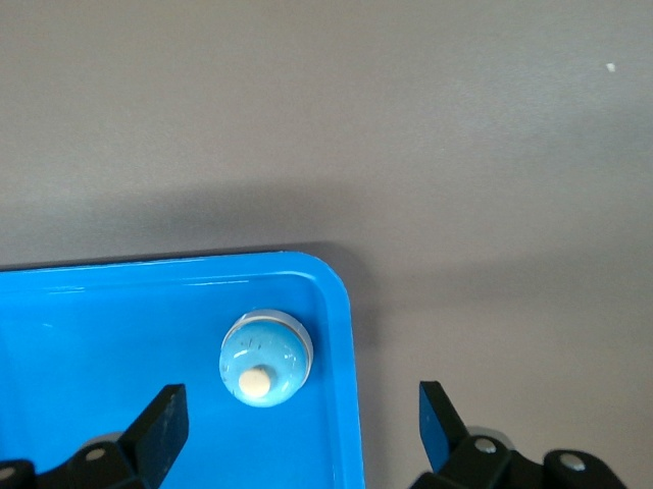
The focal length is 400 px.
The camera is separated from the spot at pixel [152, 79] by 25.8 cm.
The nearer to the camera, of the spot at pixel [360, 19] and the spot at pixel [10, 346], is the spot at pixel [360, 19].
The Euclidean distance from the spot at pixel [501, 160] to the spot at pixel [572, 177] measures 4.6 cm.
The estimated depth of the spot at pixel [105, 180] from the camera is 27.3 cm.
Judging by eye, the spot at pixel [572, 177] is 24.7 cm from the camera.
Looking through the camera, the spot at pixel [220, 231] is about 27.3 cm away.
Measured point to point, the spot at pixel [105, 180] and the spot at pixel [10, 346] are 15.6 cm apart.
